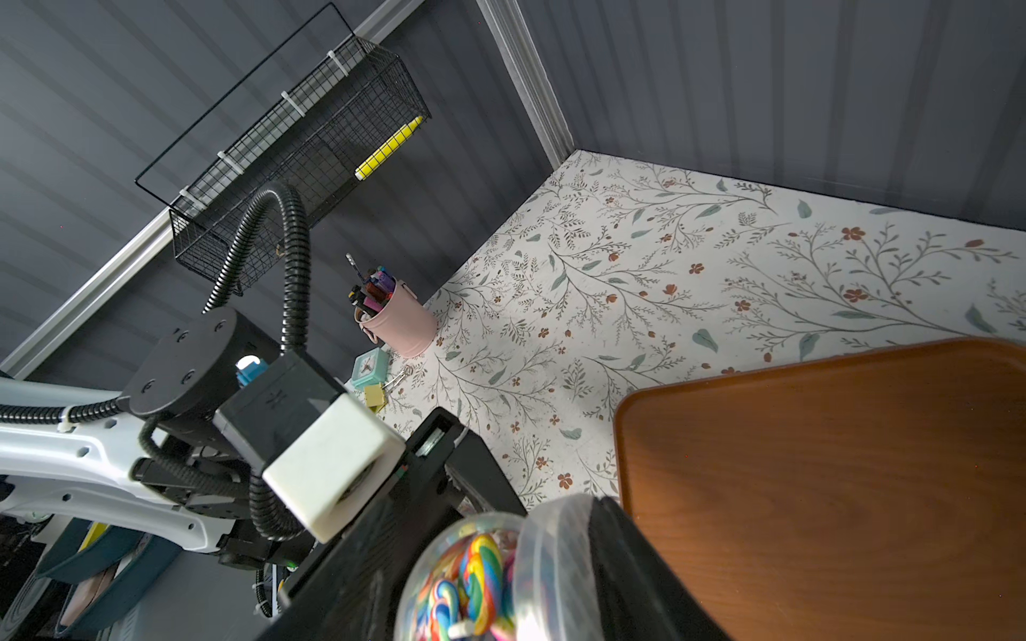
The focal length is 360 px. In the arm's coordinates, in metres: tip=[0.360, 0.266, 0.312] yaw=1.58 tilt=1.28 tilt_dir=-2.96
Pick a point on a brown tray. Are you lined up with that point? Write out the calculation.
Brown tray: pixel (824, 488)
Going straight down, the gripper lands at: (683, 632)
Gap right in the picture: about 0.131 m
Gap up in the picture: about 0.075 m
Picture right, in the arm's axes = (cos(yaw), sin(yaw)) = (cos(1.58), sin(1.58)) = (-0.009, 1.000)
Picture up, in the arm's axes = (-sin(yaw), cos(yaw)) = (-1.000, -0.009)
Move = gap right * picture right + gap up * picture up = 0.131 * (-0.009, 1.000) + 0.075 * (-1.000, -0.009) = (-0.076, 0.130) m
Target = tip + move = (0.360, 0.266) + (-0.076, 0.130) = (0.284, 0.396) m
Distance to move = sqrt((-0.076)^2 + 0.130^2) = 0.151 m
Lined up (within 0.02 m)? 0.151 >= 0.02, so no
